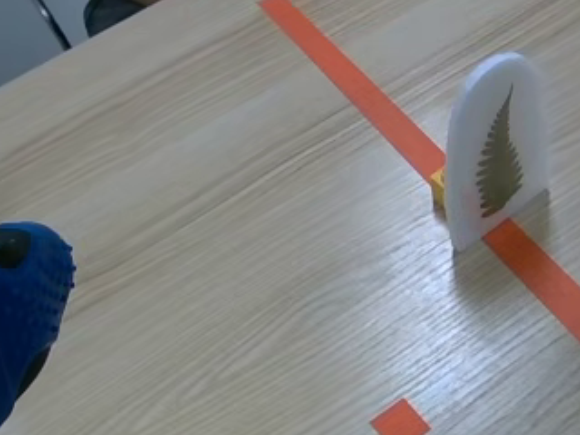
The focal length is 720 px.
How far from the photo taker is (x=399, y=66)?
0.443m

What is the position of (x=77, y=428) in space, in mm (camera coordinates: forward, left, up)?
(359, 107, -107)

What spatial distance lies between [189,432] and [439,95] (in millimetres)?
237

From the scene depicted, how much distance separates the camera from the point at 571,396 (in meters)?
0.310

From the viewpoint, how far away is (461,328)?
0.340m

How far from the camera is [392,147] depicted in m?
0.409

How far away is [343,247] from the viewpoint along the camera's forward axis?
38.0 cm

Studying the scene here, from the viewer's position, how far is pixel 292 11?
495mm

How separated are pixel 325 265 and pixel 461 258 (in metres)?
0.070

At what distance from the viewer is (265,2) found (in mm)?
507

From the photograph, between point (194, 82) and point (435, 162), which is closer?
point (435, 162)

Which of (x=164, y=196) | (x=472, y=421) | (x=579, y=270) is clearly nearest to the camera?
(x=472, y=421)

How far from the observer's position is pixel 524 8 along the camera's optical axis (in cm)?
44.5

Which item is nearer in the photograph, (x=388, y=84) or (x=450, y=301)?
(x=450, y=301)

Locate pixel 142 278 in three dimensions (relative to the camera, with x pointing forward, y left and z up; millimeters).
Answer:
(401, 83, -34)

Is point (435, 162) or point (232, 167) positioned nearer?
point (435, 162)

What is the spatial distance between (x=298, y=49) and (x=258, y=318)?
7.66 inches

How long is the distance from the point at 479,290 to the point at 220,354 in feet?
0.438

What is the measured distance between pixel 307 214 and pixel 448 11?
172mm

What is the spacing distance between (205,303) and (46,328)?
0.279 meters

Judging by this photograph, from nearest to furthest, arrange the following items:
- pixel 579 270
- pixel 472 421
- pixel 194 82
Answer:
pixel 472 421
pixel 579 270
pixel 194 82

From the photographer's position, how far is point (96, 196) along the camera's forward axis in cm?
44.3

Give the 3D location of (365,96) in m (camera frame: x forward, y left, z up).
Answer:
(0.436, -0.046, 0.074)
